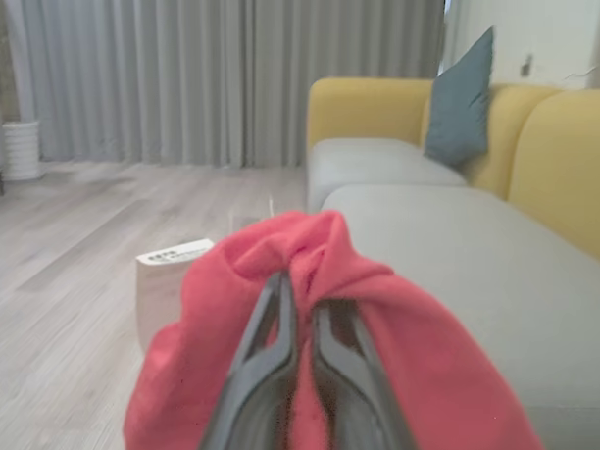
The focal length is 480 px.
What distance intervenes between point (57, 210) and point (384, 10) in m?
2.526

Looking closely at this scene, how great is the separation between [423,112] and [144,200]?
162.4cm

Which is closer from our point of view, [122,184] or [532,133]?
[532,133]

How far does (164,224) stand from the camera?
2252 millimetres

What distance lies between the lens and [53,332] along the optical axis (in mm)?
1296

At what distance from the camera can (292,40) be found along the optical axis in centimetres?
348.4

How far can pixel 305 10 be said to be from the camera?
3.426 meters

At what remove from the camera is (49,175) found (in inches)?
125.04

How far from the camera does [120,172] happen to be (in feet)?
11.063

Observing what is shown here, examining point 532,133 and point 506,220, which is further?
point 532,133

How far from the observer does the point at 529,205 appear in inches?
54.96

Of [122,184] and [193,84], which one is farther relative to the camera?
[193,84]

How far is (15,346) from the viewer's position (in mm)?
1225

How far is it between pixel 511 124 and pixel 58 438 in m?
1.545

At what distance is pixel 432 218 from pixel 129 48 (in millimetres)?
3061

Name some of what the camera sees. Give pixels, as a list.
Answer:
- garment (420, 381)

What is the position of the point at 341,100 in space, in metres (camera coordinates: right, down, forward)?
(0.240, -0.705, 2.755)

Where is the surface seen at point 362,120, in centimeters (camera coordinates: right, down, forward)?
(35.9, -59.7, 276.4)
